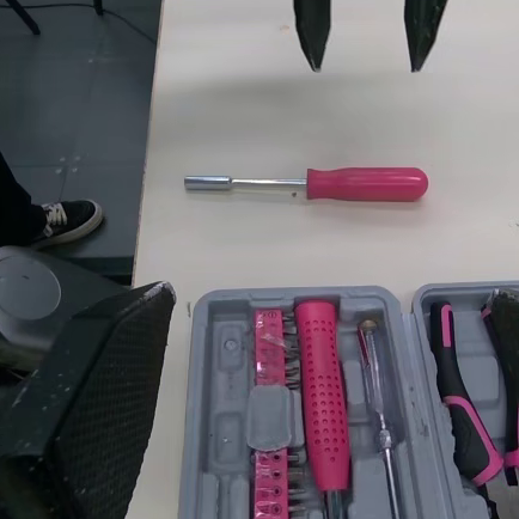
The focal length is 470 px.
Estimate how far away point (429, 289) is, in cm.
27.5
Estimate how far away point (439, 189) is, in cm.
34.6
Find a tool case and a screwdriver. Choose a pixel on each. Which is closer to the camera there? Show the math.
Tool case: at (233, 419), depth ≈ 25.0 cm
Screwdriver: at (377, 183), depth ≈ 32.6 cm
Depths: 25.0 < 32.6
Closer to the camera: tool case
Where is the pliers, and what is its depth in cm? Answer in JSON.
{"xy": [510, 478], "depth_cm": 22.8}
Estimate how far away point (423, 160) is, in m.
0.361
